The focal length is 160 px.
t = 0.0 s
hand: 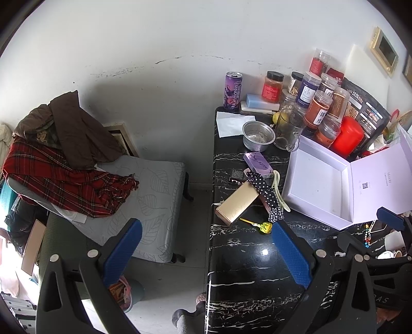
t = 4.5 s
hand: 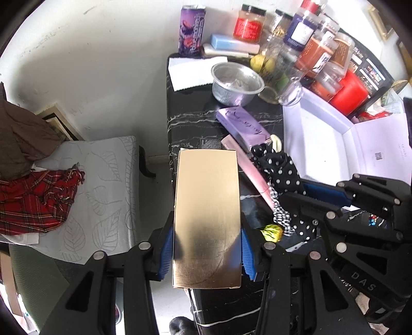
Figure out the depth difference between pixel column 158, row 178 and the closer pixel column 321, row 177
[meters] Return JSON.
{"value_m": 0.720}
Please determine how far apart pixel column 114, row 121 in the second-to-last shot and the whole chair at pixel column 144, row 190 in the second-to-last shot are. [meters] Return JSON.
{"value_m": 0.374}
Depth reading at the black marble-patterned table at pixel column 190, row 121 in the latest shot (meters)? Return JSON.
{"value_m": 0.250}
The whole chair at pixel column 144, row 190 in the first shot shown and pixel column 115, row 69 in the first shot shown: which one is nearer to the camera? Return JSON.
{"value": "pixel column 115, row 69 in the first shot shown"}
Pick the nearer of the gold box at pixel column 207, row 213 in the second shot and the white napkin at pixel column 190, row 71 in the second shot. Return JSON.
{"value": "gold box"}
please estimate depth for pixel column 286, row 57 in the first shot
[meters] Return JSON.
{"value_m": 0.370}
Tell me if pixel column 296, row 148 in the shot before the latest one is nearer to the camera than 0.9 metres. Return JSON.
{"value": true}
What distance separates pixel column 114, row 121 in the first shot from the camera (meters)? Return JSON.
{"value_m": 0.656}
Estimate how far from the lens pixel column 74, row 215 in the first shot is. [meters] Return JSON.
{"value_m": 0.450}
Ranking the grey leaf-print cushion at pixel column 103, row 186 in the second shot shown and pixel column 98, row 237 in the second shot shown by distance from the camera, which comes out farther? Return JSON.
{"value": "grey leaf-print cushion at pixel column 103, row 186 in the second shot shown"}
